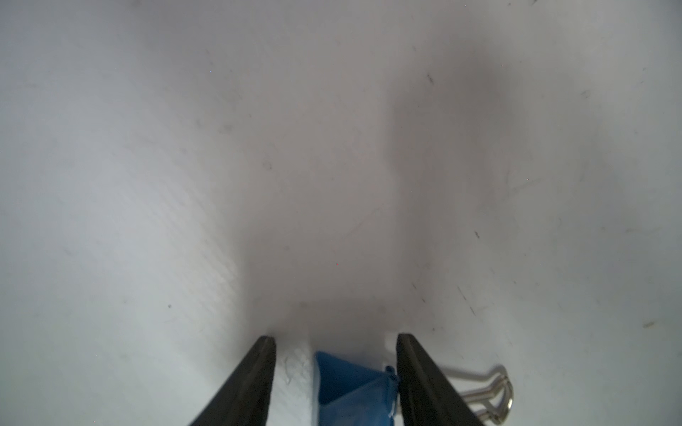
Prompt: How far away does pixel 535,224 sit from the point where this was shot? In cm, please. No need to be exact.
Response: 10 cm

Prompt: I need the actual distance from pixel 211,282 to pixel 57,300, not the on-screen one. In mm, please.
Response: 48 mm

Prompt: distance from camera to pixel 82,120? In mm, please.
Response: 74 mm

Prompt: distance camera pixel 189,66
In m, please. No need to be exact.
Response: 0.08 m

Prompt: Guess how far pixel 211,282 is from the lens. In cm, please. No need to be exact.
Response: 9 cm

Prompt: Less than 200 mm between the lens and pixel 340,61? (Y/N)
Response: Y

